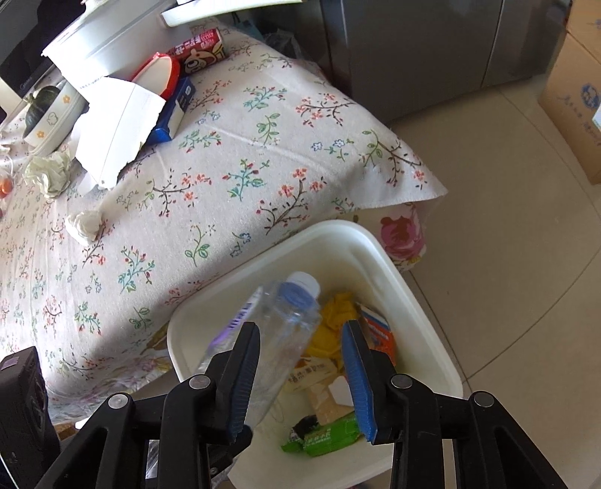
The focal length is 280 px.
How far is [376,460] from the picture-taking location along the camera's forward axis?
18.3 cm

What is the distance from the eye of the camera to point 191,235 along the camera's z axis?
0.211 metres

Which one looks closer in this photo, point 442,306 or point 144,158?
point 144,158

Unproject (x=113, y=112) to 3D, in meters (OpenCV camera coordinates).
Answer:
(-0.211, -0.157, 0.231)

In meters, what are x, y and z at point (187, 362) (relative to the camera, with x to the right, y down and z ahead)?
(-0.109, 0.104, 0.237)

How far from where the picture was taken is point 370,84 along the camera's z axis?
41.5 cm

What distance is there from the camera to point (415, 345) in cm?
22.9

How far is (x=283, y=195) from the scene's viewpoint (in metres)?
0.206

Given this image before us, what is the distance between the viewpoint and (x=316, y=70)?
1.447 feet

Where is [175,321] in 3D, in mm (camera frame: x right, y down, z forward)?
(-115, 62, 233)

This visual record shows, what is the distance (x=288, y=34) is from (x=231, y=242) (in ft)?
1.735

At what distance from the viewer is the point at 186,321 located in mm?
240

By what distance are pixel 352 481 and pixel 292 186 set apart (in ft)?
0.797

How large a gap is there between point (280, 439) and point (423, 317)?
233 millimetres

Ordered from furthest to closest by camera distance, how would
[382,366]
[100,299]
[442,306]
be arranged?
1. [442,306]
2. [100,299]
3. [382,366]

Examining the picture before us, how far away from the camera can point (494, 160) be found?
1.645 feet

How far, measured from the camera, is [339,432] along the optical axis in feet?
0.870

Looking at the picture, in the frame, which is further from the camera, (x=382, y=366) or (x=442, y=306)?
(x=442, y=306)

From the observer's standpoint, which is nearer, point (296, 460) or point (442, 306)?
point (296, 460)

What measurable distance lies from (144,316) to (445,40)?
61.3cm

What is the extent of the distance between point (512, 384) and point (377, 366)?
0.501 meters

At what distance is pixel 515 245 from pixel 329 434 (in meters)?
0.477

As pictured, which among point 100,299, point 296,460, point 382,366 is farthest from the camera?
point 296,460
